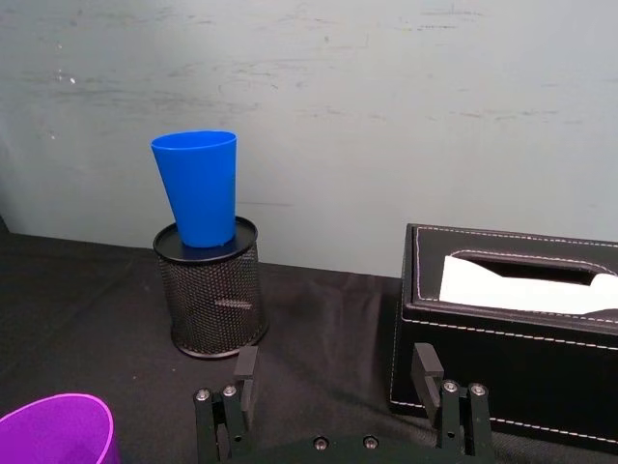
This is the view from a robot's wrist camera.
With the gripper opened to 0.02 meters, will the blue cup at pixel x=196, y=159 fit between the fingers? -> no
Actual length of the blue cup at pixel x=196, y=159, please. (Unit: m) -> about 0.093 meters
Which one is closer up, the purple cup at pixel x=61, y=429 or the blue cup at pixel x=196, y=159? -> the purple cup
